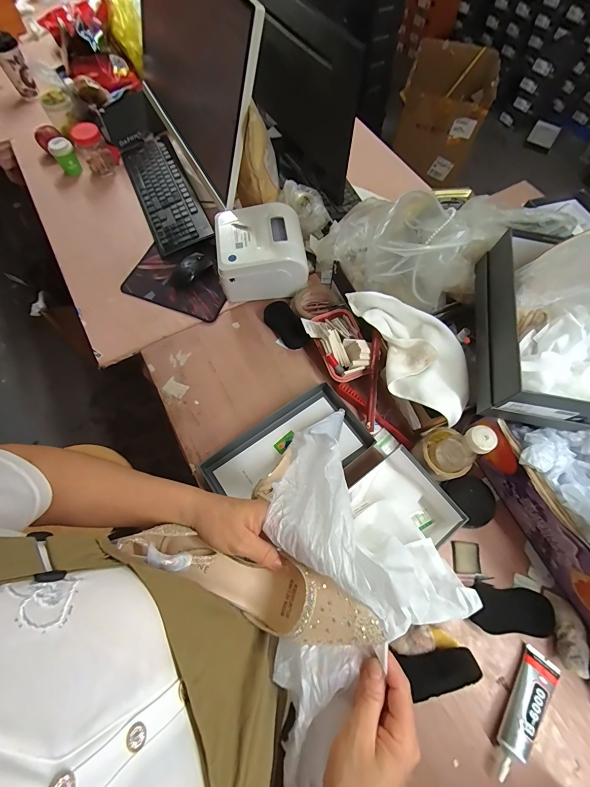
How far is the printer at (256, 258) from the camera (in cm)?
76.6
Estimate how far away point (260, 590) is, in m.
0.294
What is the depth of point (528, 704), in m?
0.481
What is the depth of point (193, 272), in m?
0.808
